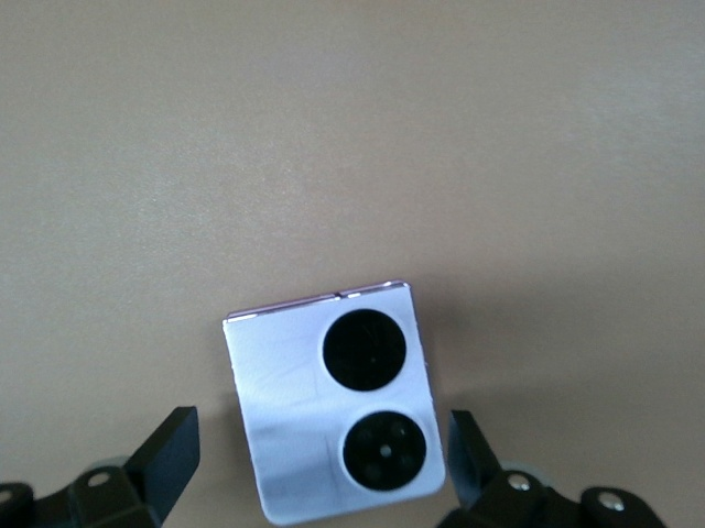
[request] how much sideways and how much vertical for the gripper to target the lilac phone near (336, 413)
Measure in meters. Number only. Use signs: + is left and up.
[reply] (-0.004, 0.005)
